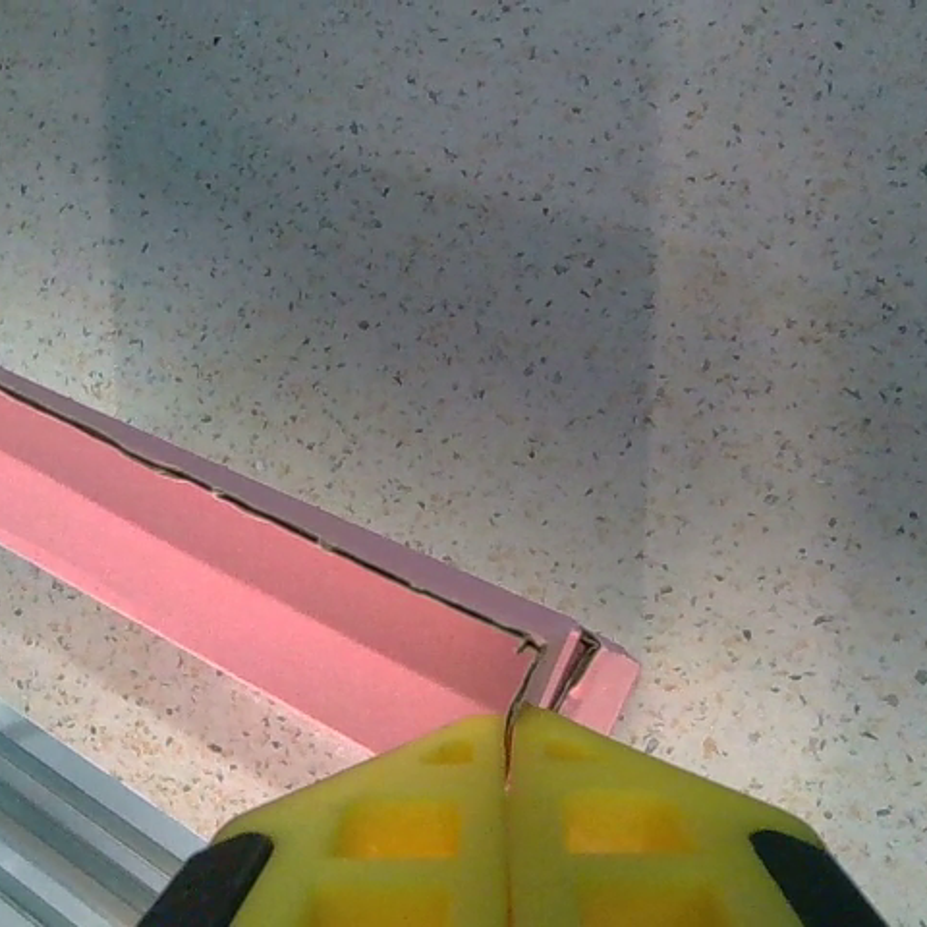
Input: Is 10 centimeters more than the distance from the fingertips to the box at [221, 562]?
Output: yep
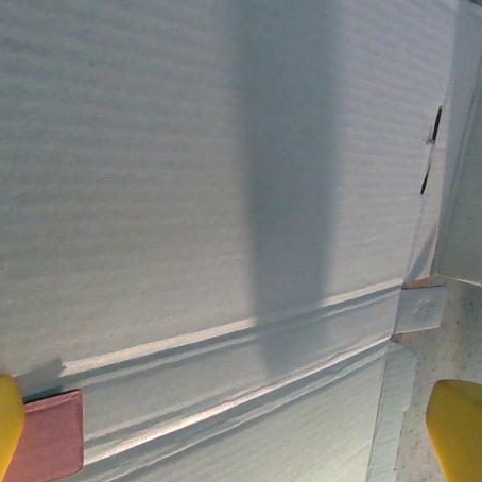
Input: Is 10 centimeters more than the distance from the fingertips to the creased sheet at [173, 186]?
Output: yep
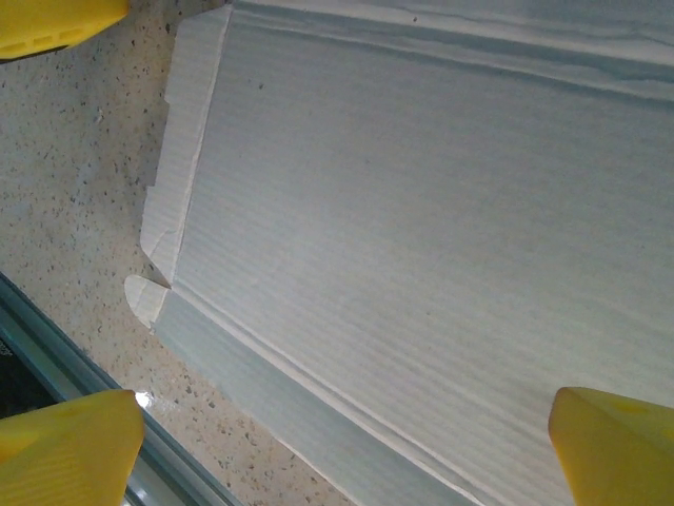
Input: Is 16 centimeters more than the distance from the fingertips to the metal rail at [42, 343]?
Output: nope
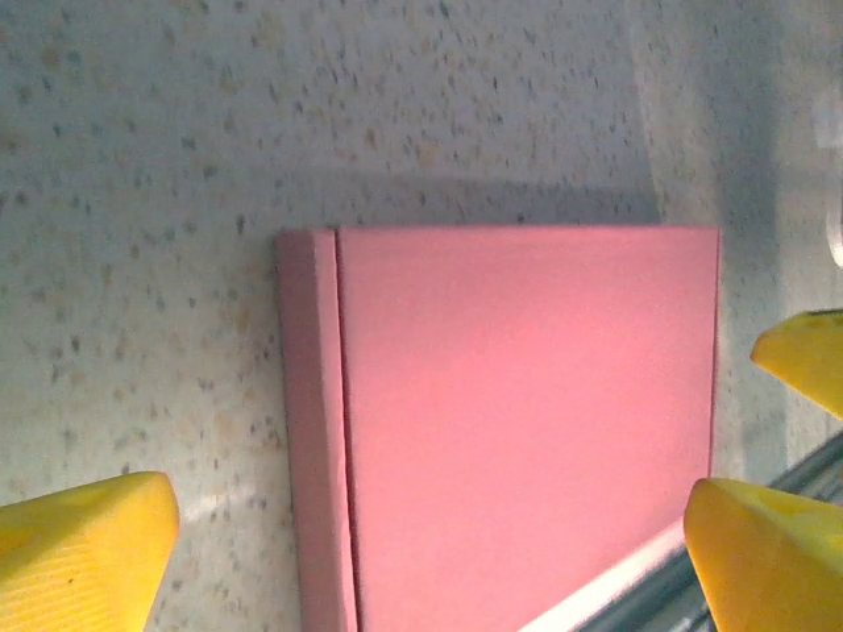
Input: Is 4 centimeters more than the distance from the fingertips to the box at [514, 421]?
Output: nope
